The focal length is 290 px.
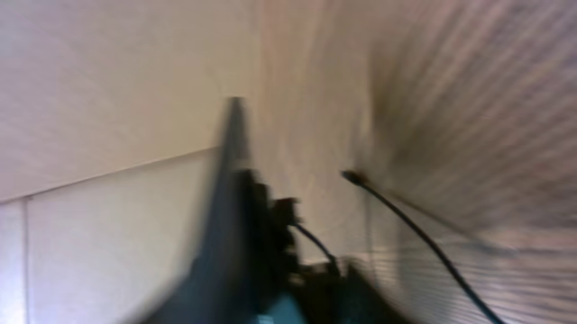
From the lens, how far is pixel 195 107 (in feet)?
2.117

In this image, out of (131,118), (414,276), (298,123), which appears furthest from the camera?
(131,118)

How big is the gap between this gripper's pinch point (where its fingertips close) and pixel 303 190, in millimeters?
412

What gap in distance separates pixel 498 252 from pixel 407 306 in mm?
152

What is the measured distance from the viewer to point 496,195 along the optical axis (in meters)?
0.156

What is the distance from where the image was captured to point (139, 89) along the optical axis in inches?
20.83

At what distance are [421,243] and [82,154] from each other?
0.736 m

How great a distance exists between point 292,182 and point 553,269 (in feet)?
1.415

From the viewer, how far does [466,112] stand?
15.7 centimetres

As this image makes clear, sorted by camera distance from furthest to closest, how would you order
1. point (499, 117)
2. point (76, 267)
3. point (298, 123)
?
point (76, 267) > point (298, 123) > point (499, 117)

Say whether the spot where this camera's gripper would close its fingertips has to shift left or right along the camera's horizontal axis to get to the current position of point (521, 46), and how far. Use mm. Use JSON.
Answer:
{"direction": "right", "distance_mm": 100}

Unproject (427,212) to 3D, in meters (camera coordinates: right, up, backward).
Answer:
(0.104, -0.038, -0.214)

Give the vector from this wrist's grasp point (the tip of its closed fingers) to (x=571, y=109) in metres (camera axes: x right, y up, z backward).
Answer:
(0.112, 0.055, -0.019)

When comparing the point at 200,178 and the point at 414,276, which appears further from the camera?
the point at 200,178

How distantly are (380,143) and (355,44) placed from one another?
0.269 feet

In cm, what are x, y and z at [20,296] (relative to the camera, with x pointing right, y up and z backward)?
(-66.8, -34.2, -73.2)

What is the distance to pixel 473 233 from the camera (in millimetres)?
179

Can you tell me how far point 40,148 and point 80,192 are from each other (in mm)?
274

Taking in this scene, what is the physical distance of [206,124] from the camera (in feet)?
2.426

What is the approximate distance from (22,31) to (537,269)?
1.780 feet

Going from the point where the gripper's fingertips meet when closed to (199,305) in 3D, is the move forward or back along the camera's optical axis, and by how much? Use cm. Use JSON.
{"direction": "back", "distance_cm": 2.6}

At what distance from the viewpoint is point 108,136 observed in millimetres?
641

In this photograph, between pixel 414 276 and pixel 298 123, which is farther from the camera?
pixel 298 123

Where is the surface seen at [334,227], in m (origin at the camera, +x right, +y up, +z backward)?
(0.068, -0.094, -0.415)

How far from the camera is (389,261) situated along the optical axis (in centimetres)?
29.3

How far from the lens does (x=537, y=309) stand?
0.510 ft

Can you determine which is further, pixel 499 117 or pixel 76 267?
pixel 76 267
